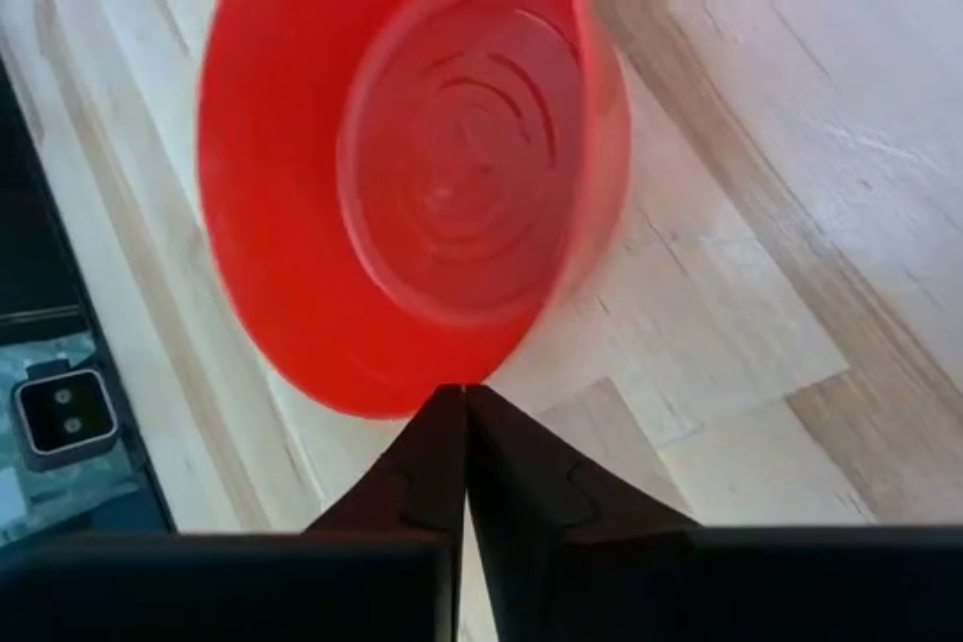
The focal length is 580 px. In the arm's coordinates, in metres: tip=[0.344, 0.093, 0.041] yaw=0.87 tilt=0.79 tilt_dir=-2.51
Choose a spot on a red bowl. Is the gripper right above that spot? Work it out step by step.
Red bowl: pixel (414, 127)
Spot straight below the gripper: (600, 371)
Error right in the picture ≈ -0.056 m
Error up in the picture ≈ 0.062 m
Picture right, in the arm's axes = (cos(yaw), sin(yaw)) = (cos(0.87), sin(0.87)) = (0.645, 0.764)
Picture up, in the arm's axes = (-sin(yaw), cos(yaw)) = (-0.764, 0.645)
Move = error right × picture right + error up × picture up = -0.056 × (0.645, 0.764) + 0.062 × (-0.764, 0.645) = (-0.083, -0.003) m
Goal = tip + move = (0.344, 0.093) + (-0.083, -0.003) = (0.261, 0.090) m
Length of the move = √((-0.083)² + (-0.003)²) = 0.083 m
Lined up (within 0.02 m)? 0.083 ≥ 0.02, so no
